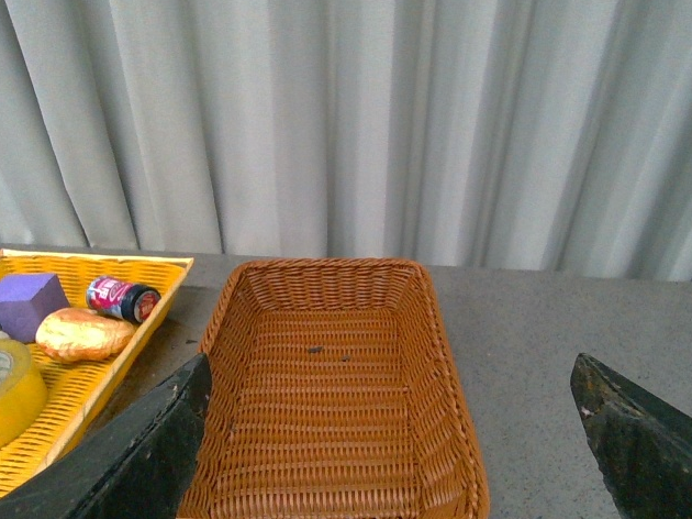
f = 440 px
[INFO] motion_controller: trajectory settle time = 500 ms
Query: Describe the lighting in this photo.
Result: The lighting is soft and fairly even, with no harsh glare.
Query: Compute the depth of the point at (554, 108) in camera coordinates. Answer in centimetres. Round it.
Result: About 58cm.
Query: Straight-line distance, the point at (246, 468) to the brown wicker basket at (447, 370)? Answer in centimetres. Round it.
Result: My estimate is 20cm.
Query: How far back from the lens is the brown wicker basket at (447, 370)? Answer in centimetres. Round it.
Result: About 40cm.
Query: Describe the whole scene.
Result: An empty brown woven basket sits in the middle of a grey surface, with a pale grey curtain hanging behind it. To its left is a yellow bin holding several items, including a purple block, a bread-like object, a dark jar with a colourful label and a round yellow object. Two dark gripper fingers reach in from the lower left and right.
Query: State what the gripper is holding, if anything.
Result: Nothing; the gripper is open and empty.
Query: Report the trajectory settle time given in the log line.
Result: The trajectory settle time is 500 ms.
